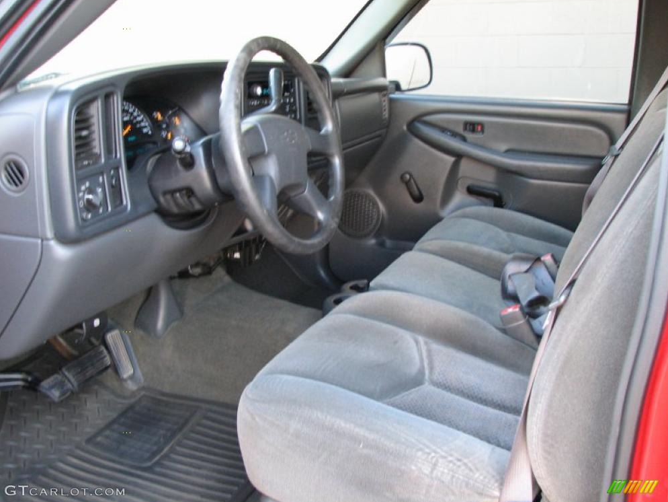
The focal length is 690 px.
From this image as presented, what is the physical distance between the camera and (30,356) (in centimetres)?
195

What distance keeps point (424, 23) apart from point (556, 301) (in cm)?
195

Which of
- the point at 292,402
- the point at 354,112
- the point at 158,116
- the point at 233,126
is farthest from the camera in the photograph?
the point at 354,112

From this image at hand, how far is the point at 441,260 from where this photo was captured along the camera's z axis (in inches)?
74.1

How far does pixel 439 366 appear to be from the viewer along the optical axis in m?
1.34

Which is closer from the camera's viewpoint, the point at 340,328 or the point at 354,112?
the point at 340,328

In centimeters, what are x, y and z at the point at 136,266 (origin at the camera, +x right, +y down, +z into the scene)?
(-47, 4, 164)

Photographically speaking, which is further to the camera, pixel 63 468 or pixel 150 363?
pixel 150 363

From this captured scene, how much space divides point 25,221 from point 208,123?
0.59 meters

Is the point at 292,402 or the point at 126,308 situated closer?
the point at 292,402

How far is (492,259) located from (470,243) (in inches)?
3.9

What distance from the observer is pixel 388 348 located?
1.38m

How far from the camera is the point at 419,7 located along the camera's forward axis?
2.53m

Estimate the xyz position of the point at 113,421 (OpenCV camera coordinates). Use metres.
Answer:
(-0.64, 0.49, 1.99)

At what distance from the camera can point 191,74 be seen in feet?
5.58

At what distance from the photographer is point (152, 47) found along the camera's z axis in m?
1.86

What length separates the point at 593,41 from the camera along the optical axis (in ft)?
8.66

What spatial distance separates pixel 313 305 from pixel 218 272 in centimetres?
38

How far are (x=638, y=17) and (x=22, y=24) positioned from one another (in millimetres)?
1933

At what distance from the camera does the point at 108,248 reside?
4.82 ft

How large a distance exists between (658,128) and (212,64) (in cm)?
104

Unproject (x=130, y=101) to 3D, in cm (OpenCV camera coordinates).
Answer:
(-48, -35, 163)

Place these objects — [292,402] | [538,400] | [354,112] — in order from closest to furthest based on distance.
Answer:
[538,400] → [292,402] → [354,112]
